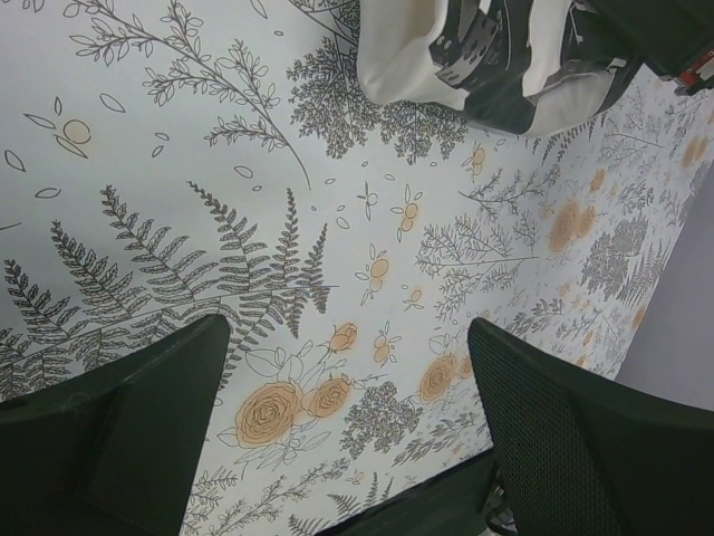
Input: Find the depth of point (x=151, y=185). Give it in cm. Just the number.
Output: 15.5
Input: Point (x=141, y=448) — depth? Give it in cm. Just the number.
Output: 8.9
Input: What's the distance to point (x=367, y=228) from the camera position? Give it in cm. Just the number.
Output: 22.9
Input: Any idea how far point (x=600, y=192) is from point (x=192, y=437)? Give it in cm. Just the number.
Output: 40.5
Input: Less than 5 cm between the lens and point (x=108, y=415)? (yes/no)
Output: No
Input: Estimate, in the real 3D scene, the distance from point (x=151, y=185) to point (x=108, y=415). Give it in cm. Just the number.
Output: 10.0
